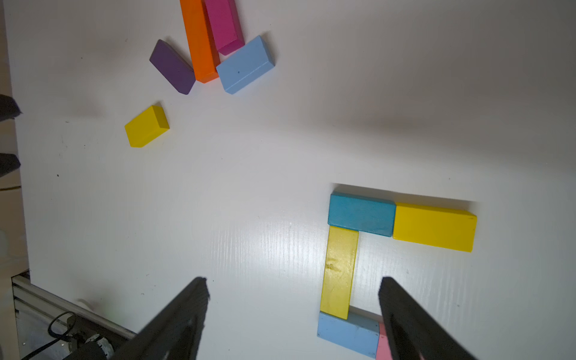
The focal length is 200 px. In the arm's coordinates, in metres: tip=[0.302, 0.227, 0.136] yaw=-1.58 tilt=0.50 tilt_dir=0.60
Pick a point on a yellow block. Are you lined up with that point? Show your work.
Yellow block: at (343, 238)
Spot straight below the gripper: (325, 221)
Error right in the picture ≈ 0.018 m
Error up in the picture ≈ -0.011 m
Picture right, in the arm's axes = (cos(yaw), sin(yaw)) = (cos(-1.58), sin(-1.58)) = (-0.009, -1.000)
Picture up, in the arm's axes = (-sin(yaw), cos(yaw)) = (1.000, -0.009)
Move = error right × picture right + error up × picture up = 0.018 × (-0.009, -1.000) + (-0.011) × (1.000, -0.009) = (-0.011, -0.018) m
Goal = tip + move = (0.302, 0.227) + (-0.011, -0.018) = (0.291, 0.209) m
Distance to move = √((-0.011)² + (-0.018)²) = 0.021 m
Lined up (within 0.02 m)? 0.021 ≥ 0.02, so no
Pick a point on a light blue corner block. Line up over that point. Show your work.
Light blue corner block: at (355, 333)
Spot straight below the gripper: (325, 221)
Error right in the picture ≈ 0.032 m
Error up in the picture ≈ -0.103 m
Picture right, in the arm's axes = (cos(yaw), sin(yaw)) = (cos(-1.58), sin(-1.58)) = (-0.009, -1.000)
Picture up, in the arm's axes = (-sin(yaw), cos(yaw)) = (1.000, -0.009)
Move = error right × picture right + error up × picture up = 0.032 × (-0.009, -1.000) + (-0.103) × (1.000, -0.009) = (-0.103, -0.031) m
Goal = tip + move = (0.302, 0.227) + (-0.103, -0.031) = (0.199, 0.196) m
Distance to move = √((-0.103)² + (-0.031)²) = 0.108 m
Lined up to begin with (within 0.02 m)? 0.108 ≥ 0.02, so no
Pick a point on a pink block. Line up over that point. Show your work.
Pink block: at (223, 14)
Spot straight below the gripper: (325, 221)
Error right in the picture ≈ -0.114 m
Error up in the picture ≈ 0.211 m
Picture right, in the arm's axes = (cos(yaw), sin(yaw)) = (cos(-1.58), sin(-1.58)) = (-0.009, -1.000)
Picture up, in the arm's axes = (-sin(yaw), cos(yaw)) = (1.000, -0.009)
Move = error right × picture right + error up × picture up = -0.114 × (-0.009, -1.000) + 0.211 × (1.000, -0.009) = (0.212, 0.112) m
Goal = tip + move = (0.302, 0.227) + (0.212, 0.112) = (0.514, 0.339) m
Distance to move = √(0.212² + 0.112²) = 0.240 m
Lined up to begin with (within 0.02 m)? 0.240 ≥ 0.02, so no
